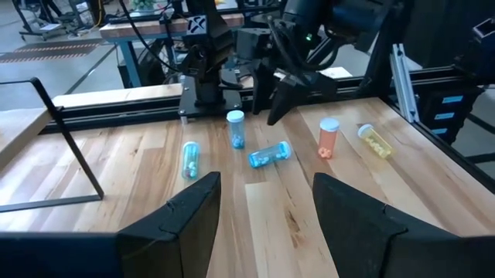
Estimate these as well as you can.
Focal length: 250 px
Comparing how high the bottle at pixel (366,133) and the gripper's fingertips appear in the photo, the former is higher.
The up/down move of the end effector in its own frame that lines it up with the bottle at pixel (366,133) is 2.9 inches down.
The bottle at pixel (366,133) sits 14.0 inches from the gripper's fingertips.
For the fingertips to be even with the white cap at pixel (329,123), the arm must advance 9.9 inches.
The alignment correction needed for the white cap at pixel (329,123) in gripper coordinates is 4.1 inches to the right and 1.7 inches down.
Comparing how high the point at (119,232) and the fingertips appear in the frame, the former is lower.
